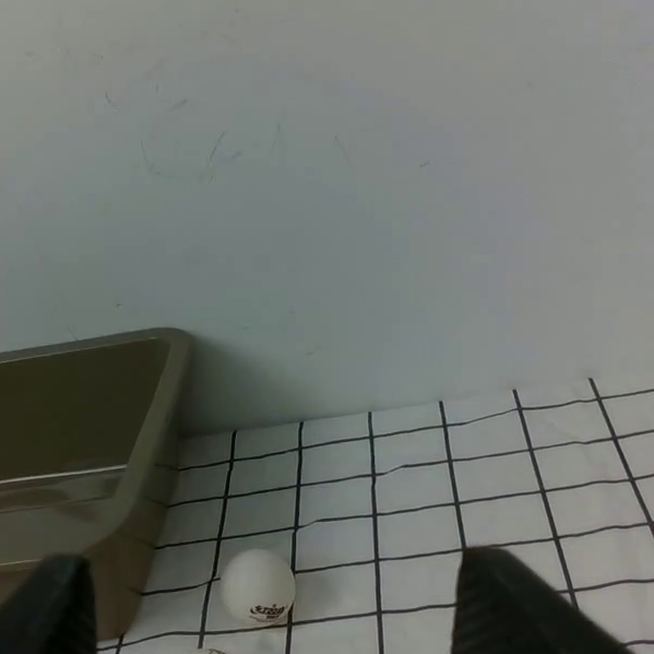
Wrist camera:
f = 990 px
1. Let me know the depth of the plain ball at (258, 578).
The camera is 52.3 cm from the plain ball at (258, 578).
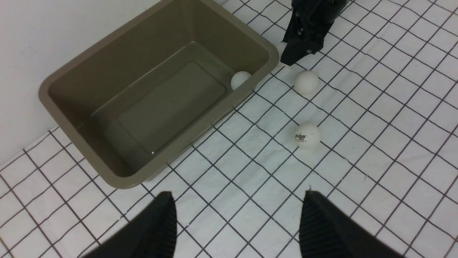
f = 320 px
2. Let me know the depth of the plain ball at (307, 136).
The camera is 47.4 cm from the plain ball at (307, 136).
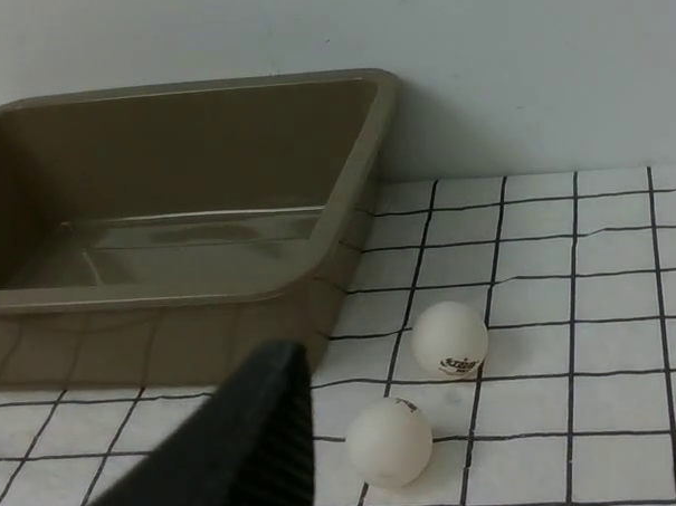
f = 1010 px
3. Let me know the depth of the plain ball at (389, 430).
The camera is 46.8 cm from the plain ball at (389, 430).
